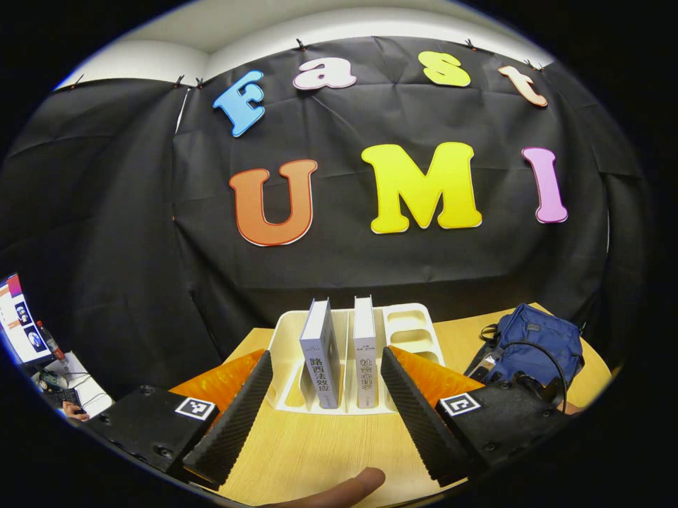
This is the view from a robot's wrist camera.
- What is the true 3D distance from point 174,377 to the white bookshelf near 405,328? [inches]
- Around 35 in
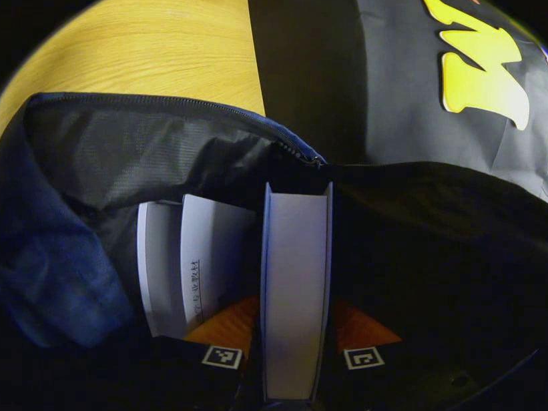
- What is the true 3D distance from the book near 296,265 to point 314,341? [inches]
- Around 2 in
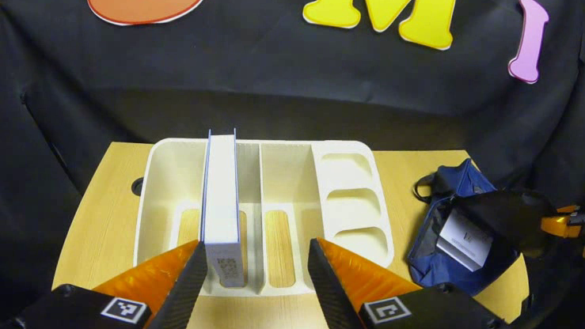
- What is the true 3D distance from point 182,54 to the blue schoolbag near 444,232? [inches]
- Around 25 in
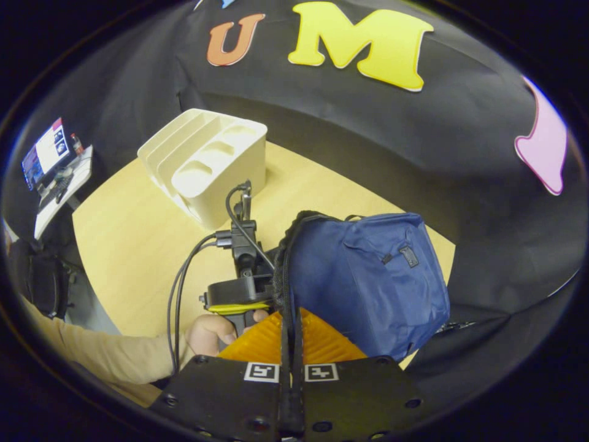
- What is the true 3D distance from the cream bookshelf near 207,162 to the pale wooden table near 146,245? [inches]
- Around 12 in
